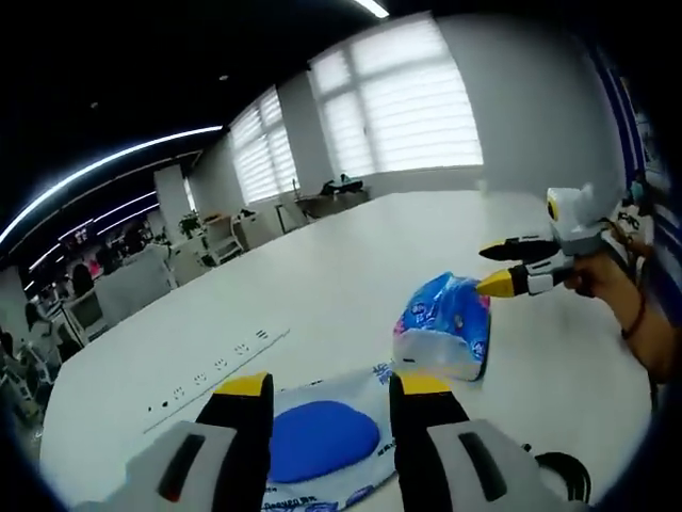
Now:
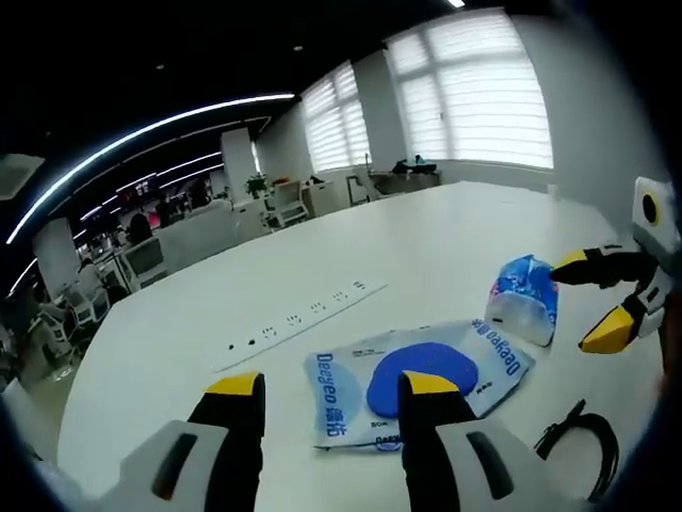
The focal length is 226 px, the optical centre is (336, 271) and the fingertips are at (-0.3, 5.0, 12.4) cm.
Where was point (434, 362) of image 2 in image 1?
[325, 423]
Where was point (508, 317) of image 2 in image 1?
[421, 356]
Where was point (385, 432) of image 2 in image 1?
[274, 498]
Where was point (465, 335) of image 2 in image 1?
[363, 387]
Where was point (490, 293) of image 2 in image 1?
[394, 332]
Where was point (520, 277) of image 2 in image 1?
[429, 308]
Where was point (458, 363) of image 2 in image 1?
[353, 422]
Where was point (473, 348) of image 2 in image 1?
[373, 402]
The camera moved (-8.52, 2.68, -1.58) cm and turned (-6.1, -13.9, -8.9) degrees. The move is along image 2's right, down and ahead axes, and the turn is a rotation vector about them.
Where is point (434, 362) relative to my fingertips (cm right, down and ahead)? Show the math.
In image 1: (325, 423)
Lens distortion: too large to triangulate
Depth ≈ 19.8 cm
Right of the camera ≈ 9.7 cm
Down from the camera ≈ 9.0 cm
From the fingertips = (right, down, depth) - fingertips = (9.7, 9.0, 19.8) - (-0.3, 5.0, 12.4) = (10.0, 4.0, 7.4) cm
Between the fingers? no
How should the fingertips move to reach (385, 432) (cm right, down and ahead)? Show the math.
In image 1: (274, 498)
Lens distortion: too large to triangulate
Depth ≈ 14.7 cm
Right of the camera ≈ 4.0 cm
Down from the camera ≈ 13.1 cm
From the fingertips = (right, down, depth) - fingertips = (4.0, 13.1, 14.7) - (-0.3, 5.0, 12.4) = (4.3, 8.1, 2.3) cm
Between the fingers? no
